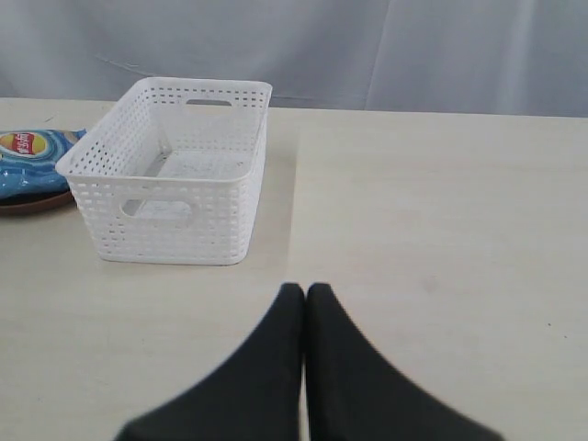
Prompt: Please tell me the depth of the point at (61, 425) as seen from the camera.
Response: 27.3 cm, roughly.

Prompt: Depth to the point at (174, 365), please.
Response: I'd estimate 30.8 cm.

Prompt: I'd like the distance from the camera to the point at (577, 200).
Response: The depth is 48.1 cm.

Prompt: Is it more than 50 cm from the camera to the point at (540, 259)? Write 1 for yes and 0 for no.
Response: 0

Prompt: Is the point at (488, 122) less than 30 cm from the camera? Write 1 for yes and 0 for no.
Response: 0

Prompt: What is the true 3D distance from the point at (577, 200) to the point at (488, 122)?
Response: I'd say 19.4 cm.

